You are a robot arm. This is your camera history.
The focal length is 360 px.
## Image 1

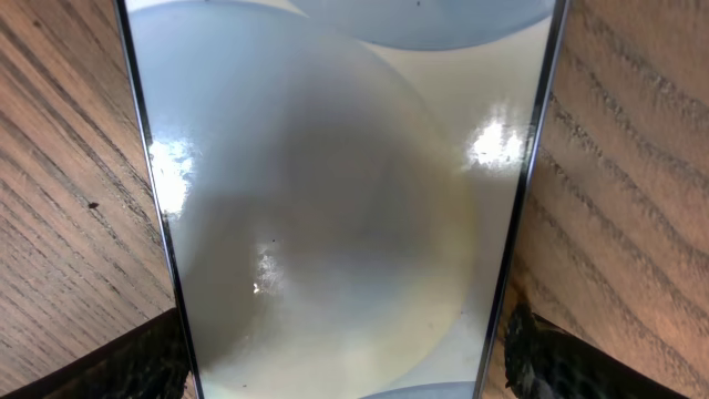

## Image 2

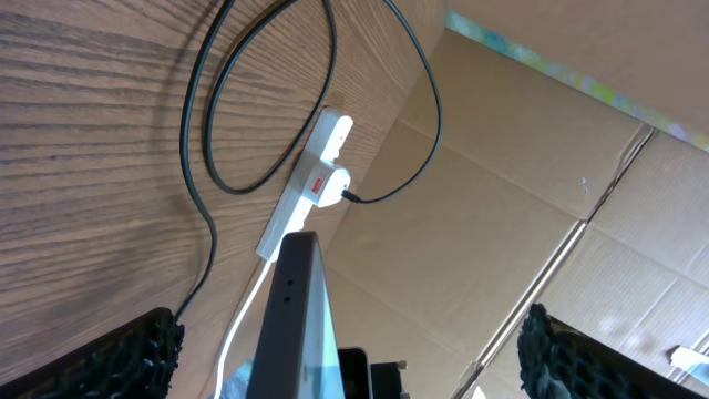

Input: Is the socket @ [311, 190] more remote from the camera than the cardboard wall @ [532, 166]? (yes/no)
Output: No
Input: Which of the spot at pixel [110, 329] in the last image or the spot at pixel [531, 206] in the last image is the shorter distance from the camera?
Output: Measured from the camera, the closer of the spot at pixel [110, 329] in the last image and the spot at pixel [531, 206] in the last image is the spot at pixel [110, 329] in the last image.
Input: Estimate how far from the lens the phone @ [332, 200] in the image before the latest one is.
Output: The distance from the camera to the phone @ [332, 200] in the image before the latest one is 0.079 meters.
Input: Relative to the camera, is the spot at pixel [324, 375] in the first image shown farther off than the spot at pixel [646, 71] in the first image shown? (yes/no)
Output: Yes
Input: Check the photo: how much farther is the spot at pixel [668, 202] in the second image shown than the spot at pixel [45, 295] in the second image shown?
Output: The depth of the spot at pixel [668, 202] in the second image shown exceeds that of the spot at pixel [45, 295] in the second image shown by 0.458 meters.
